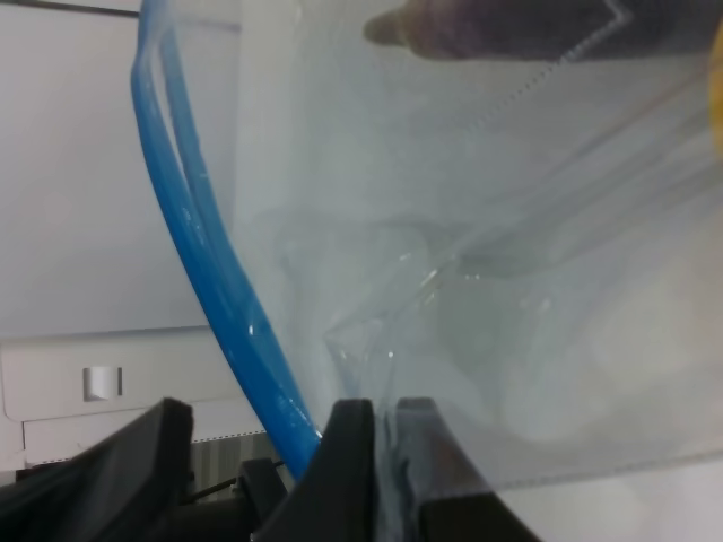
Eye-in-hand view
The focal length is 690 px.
1. At what distance from the camera does point (67, 524) appear?
Approximately 3.1 inches.
2. Next: point (95, 465) or point (15, 413), which is closer to the camera?
Point (95, 465).
3. Is point (84, 484) in front of point (9, 148), as seen from the camera? Write 1 for yes and 0 for no.
1
4. Would point (115, 188) be more than 20 inches from the camera in this shot? Write 1 for yes and 0 for no.
1
5. How far apart, point to point, are point (115, 188) and point (15, 413)?
Approximately 28.1 inches.
6. What's the range from the camera to point (112, 31)?
Approximately 31.1 inches.
